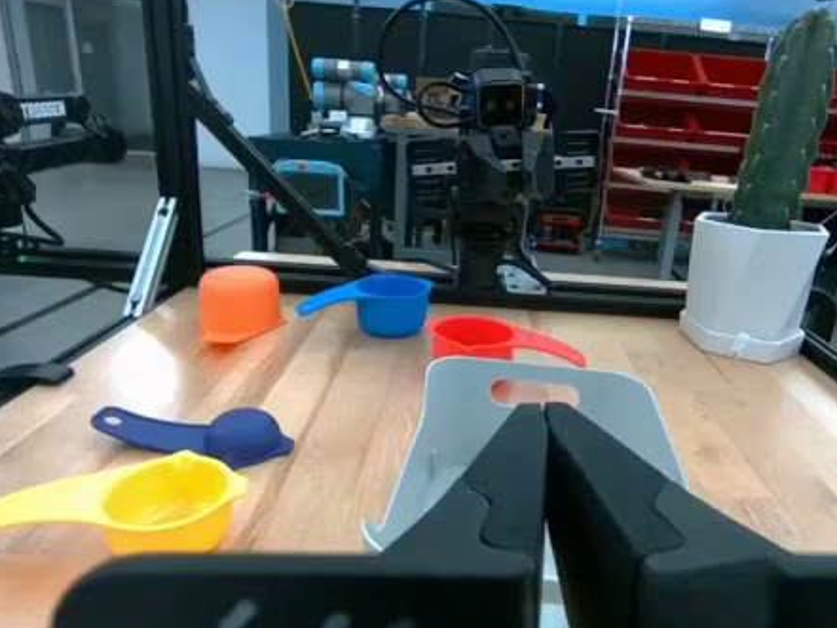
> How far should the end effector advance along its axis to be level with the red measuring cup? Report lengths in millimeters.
418 millimeters
